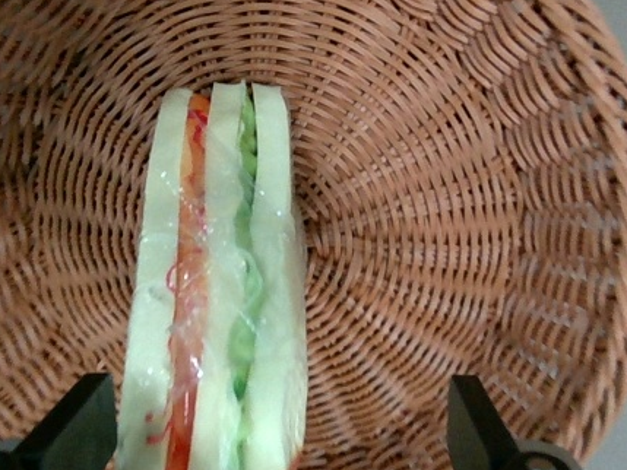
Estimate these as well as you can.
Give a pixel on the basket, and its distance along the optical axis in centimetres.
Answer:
(485, 137), 22.9 centimetres
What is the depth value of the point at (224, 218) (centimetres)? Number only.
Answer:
18.5
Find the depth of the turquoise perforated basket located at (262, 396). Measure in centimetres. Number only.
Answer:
not in the image
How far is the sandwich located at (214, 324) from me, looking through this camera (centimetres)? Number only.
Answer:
16.7
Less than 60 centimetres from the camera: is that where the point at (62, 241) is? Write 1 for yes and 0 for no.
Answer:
1
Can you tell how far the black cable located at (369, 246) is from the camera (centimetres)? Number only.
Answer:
not found
